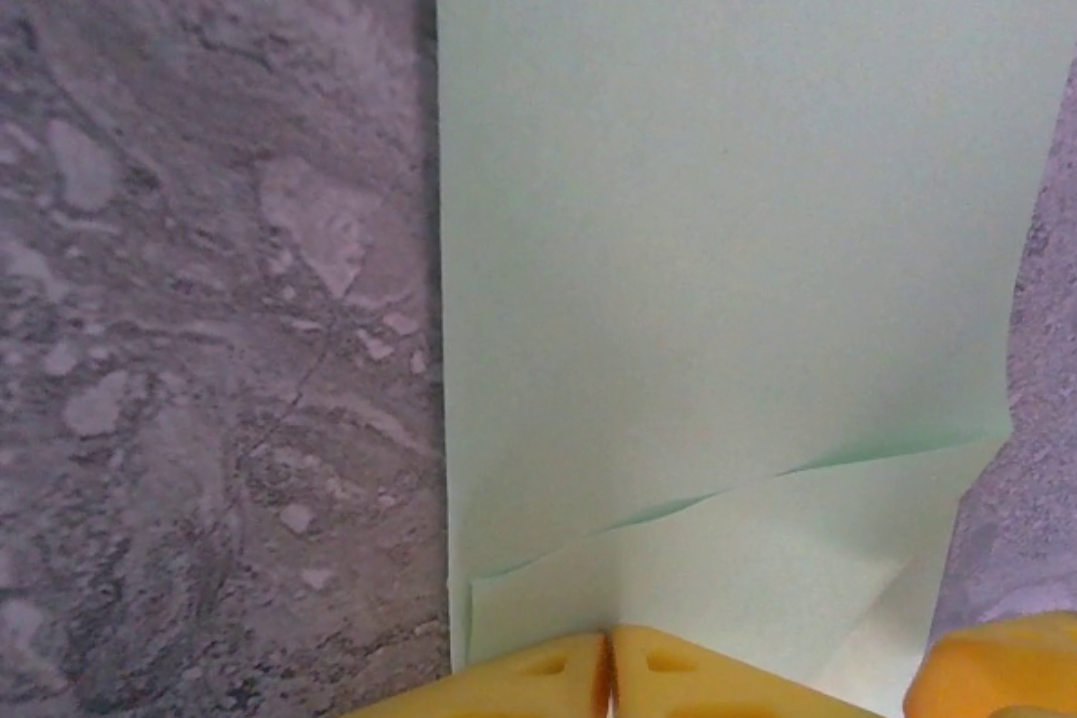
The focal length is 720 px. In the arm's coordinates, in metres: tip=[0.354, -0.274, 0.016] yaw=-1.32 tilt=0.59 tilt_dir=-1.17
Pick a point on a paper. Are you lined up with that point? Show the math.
Paper: at (727, 233)
Where the gripper would land: (600, 665)
Offset right in the image ≈ 0.016 m
Offset up in the image ≈ 0.054 m
Image right, in the arm's axes = (cos(yaw), sin(yaw)) = (cos(-1.32), sin(-1.32)) = (0.248, -0.969)
Image up, in the arm's axes = (-sin(yaw), cos(yaw)) = (0.969, 0.248)
Move = offset right · image right + offset up · image up = 0.016 · (0.248, -0.969) + 0.054 · (0.969, 0.248) = (0.056, -0.002) m
Goal = tip + move = (0.354, -0.274) + (0.056, -0.002) = (0.410, -0.276) m
Distance to move = √(0.056² + (-0.002)²) = 0.056 m
Lined up (within 0.02 m)? 0.056 ≥ 0.02, so no
